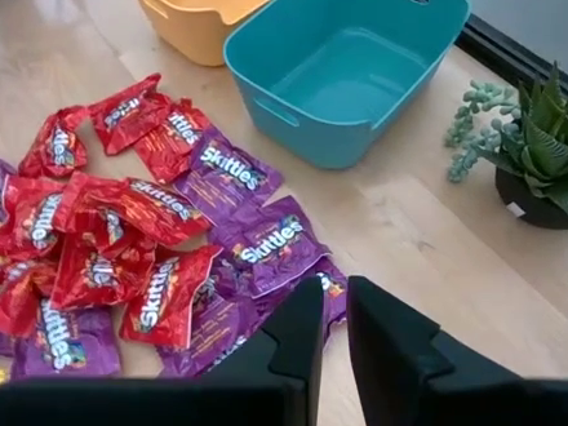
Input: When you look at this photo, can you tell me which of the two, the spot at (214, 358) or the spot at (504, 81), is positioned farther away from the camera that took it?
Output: The spot at (504, 81) is further.
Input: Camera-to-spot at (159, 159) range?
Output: Roughly 38.5 cm.
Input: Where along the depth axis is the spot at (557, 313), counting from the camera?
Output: Estimated at 29.9 cm.
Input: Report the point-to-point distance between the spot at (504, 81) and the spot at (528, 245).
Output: About 18.0 cm apart.
